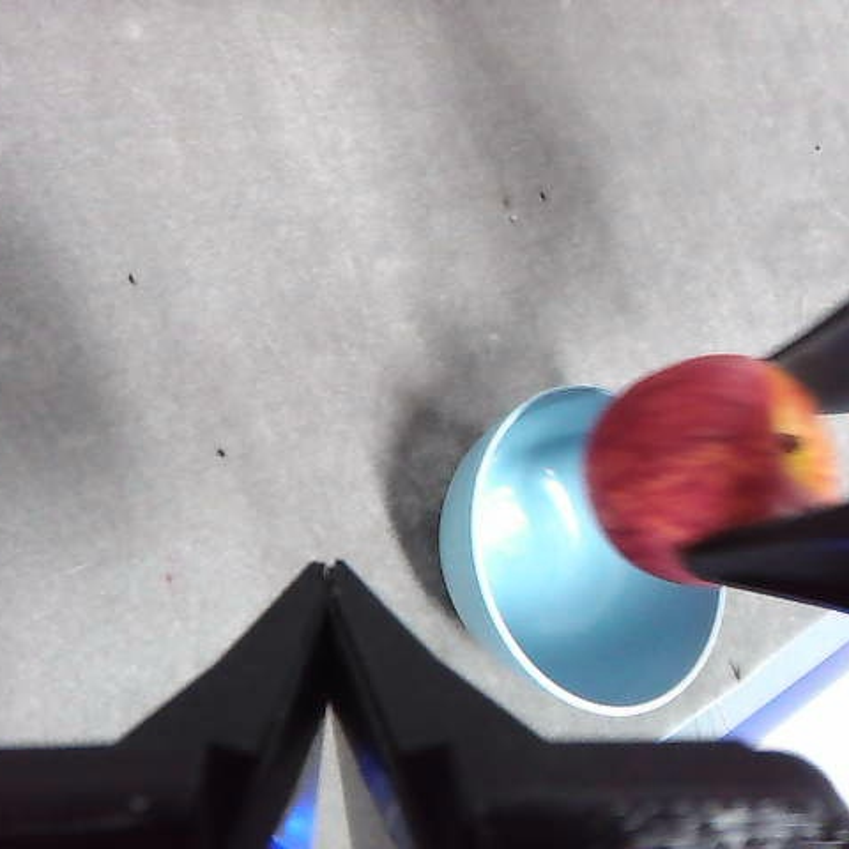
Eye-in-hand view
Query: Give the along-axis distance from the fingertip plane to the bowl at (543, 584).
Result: The bowl at (543, 584): 19.3 cm.
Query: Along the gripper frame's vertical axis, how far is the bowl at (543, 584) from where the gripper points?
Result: The gripper should go 11.3 cm down.
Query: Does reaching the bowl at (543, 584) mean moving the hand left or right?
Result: My answer: right.
